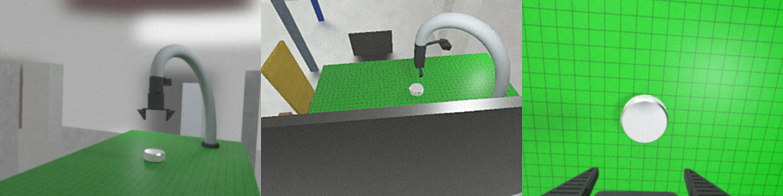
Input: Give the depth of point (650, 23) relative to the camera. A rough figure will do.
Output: about 28 cm
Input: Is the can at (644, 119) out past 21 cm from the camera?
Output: yes
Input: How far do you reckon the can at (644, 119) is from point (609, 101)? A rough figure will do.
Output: about 8 cm
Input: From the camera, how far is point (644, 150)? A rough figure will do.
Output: about 34 cm
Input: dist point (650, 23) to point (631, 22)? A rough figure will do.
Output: about 3 cm
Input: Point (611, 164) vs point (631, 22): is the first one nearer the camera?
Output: no
